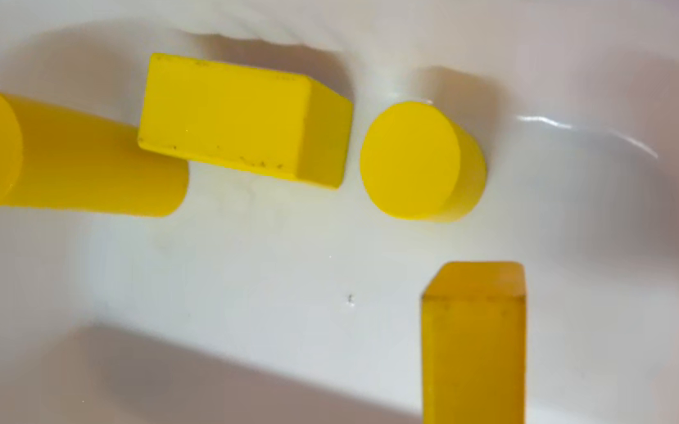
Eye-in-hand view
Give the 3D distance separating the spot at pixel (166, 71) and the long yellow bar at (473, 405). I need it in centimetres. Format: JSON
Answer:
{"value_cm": 15.1}
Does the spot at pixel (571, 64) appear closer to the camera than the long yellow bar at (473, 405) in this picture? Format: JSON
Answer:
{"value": false}
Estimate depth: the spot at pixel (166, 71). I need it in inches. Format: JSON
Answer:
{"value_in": 7.6}
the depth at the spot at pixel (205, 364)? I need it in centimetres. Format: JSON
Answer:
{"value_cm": 22.1}
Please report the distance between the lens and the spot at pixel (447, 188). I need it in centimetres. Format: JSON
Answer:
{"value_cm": 15.1}
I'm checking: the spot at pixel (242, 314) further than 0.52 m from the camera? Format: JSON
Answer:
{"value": false}
